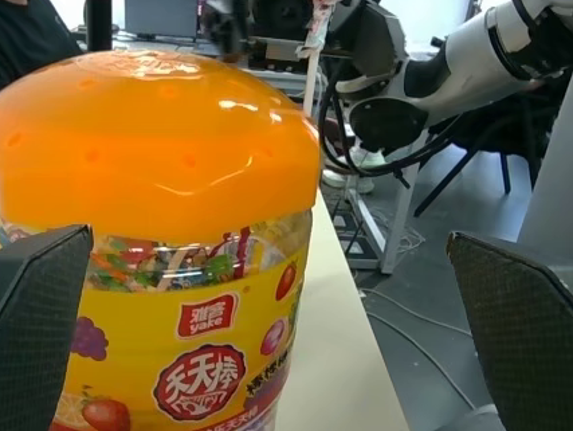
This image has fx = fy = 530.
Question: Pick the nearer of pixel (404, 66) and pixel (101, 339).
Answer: Pixel (101, 339)

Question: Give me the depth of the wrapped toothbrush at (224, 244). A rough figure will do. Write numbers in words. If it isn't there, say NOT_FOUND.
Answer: NOT_FOUND

